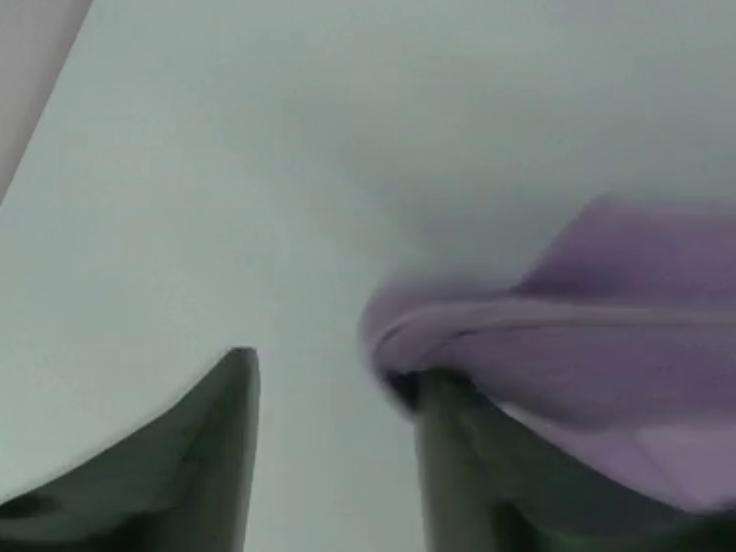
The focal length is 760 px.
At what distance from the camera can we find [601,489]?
8.1cm

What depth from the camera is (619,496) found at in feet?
0.26

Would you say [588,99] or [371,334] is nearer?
[588,99]

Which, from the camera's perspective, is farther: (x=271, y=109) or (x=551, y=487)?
(x=271, y=109)

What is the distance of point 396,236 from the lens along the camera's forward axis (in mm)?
257

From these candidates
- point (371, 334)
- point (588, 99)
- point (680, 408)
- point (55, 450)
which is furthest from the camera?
point (55, 450)

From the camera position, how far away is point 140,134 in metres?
0.31

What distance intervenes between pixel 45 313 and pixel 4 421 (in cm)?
6.6

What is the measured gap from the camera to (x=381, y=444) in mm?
266

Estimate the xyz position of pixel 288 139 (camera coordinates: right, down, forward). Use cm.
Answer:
(-2.9, -5.0, 27.5)

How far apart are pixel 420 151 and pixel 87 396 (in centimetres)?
19.4

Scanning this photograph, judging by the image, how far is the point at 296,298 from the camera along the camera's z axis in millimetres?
279

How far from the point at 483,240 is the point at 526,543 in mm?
185

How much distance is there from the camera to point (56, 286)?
1.120 feet

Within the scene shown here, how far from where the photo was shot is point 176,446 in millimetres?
93

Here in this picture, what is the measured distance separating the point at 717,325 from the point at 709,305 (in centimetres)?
1.2

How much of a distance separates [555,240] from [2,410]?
0.937 feet

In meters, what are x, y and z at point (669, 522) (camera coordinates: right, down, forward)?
(0.028, 0.023, 0.070)

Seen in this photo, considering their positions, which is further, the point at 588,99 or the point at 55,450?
the point at 55,450

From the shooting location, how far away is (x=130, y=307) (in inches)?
12.59

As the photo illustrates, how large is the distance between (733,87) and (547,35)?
0.05 metres

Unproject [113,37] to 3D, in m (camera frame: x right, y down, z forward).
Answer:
(-0.107, -0.100, 0.313)

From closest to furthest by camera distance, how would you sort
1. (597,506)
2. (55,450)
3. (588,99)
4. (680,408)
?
1. (597,506)
2. (680,408)
3. (588,99)
4. (55,450)
